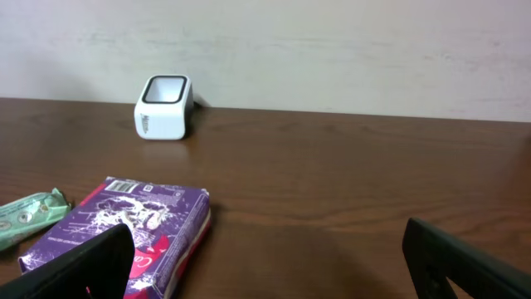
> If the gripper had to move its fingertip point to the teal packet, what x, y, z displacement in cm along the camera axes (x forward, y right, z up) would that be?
(19.6, -24.9, -3.5)
